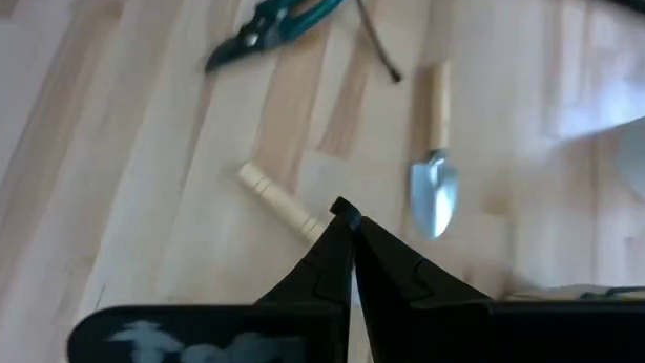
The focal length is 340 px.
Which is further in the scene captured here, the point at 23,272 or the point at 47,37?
the point at 47,37

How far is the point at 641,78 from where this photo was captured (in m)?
0.40

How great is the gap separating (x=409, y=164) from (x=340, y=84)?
0.10 meters

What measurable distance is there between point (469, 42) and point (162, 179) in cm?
32.7

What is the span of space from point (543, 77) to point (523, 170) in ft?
0.37

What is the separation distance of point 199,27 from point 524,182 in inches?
13.46

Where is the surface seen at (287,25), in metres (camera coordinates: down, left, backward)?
(-0.138, 0.031, -0.299)

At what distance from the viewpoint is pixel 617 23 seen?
1.328ft

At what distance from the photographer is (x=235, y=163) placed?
11.15 inches

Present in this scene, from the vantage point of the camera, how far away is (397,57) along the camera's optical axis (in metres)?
0.33

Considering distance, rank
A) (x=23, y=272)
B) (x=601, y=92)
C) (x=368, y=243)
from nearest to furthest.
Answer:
(x=368, y=243)
(x=23, y=272)
(x=601, y=92)

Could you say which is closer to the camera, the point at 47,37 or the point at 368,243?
the point at 368,243

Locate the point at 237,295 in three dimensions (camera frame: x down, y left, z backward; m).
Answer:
(0.088, 0.066, -0.266)

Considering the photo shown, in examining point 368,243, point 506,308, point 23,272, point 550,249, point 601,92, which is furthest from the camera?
point 601,92

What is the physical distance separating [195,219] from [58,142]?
0.12 metres

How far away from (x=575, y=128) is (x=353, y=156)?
0.841 feet

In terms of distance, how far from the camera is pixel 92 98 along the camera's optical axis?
268 millimetres

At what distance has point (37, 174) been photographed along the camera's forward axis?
25.1cm

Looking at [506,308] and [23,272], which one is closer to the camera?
[506,308]

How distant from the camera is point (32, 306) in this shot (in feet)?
0.78

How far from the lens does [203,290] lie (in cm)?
26.2

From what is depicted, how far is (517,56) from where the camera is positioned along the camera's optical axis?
365mm

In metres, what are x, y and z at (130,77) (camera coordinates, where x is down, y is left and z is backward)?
(-0.085, 0.157, -0.277)
